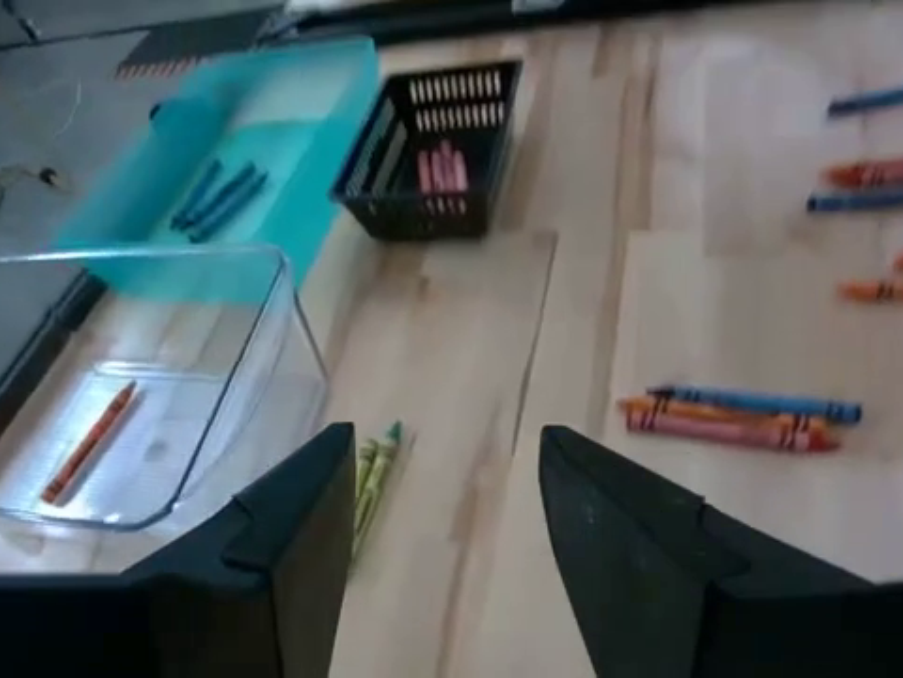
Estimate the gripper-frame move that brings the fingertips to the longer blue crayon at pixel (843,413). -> Shift 197 millimeters to the right, 70 millimeters down and 156 millimeters forward.
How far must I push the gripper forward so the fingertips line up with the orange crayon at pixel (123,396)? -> 281 millimeters or so.
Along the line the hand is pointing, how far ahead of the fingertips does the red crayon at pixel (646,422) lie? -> 176 millimeters forward.
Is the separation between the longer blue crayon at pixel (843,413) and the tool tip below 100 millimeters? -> No
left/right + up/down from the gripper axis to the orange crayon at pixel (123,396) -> The in-plane displacement from the gripper axis to the orange crayon at pixel (123,396) amounts to 197 millimeters to the left and 120 millimeters down.
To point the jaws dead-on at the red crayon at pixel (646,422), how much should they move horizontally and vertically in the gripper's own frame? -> The alignment correction needed for the red crayon at pixel (646,422) in the tool frame is 115 millimeters to the right and 85 millimeters down.
